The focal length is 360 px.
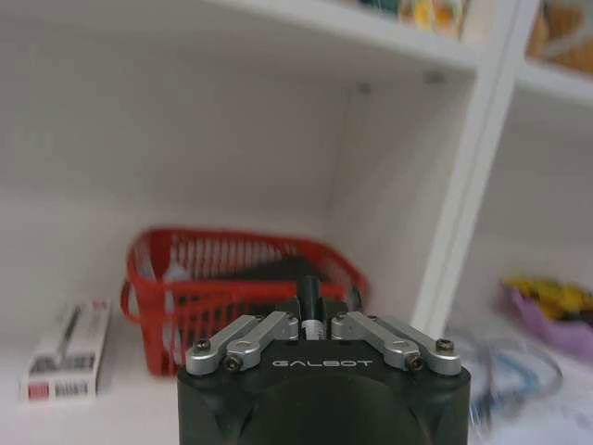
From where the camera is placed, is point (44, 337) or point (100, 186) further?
point (100, 186)

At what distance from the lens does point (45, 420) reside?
0.294 meters

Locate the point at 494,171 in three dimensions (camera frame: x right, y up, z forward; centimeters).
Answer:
(33.8, 8.8, 60.3)

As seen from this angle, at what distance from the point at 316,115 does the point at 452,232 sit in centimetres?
26.0

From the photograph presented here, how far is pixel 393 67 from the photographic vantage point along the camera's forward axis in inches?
12.43

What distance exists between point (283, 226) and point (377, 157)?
174 mm

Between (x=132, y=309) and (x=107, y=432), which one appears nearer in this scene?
(x=107, y=432)

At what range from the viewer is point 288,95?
1.567 ft

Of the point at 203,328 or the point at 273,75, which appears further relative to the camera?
the point at 273,75

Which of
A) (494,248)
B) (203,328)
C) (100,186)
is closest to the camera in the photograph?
(203,328)

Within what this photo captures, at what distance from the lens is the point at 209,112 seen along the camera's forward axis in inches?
17.95

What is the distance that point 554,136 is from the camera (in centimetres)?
59.7

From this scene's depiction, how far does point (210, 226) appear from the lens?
0.495m

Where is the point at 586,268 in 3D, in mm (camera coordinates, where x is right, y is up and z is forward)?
(597, -90, 730)

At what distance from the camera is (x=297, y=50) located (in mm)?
310

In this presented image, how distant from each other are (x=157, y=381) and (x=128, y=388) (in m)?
0.028

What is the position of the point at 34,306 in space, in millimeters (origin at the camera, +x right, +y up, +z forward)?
(-320, -102, 445)

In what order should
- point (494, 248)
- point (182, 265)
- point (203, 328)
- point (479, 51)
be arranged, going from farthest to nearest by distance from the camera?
point (494, 248)
point (182, 265)
point (203, 328)
point (479, 51)

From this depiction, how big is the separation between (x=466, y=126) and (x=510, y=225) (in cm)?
44.1

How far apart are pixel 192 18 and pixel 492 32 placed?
22.7cm

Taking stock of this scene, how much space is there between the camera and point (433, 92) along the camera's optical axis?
0.331 meters

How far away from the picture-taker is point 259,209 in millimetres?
507

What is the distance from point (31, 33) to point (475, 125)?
0.455 metres
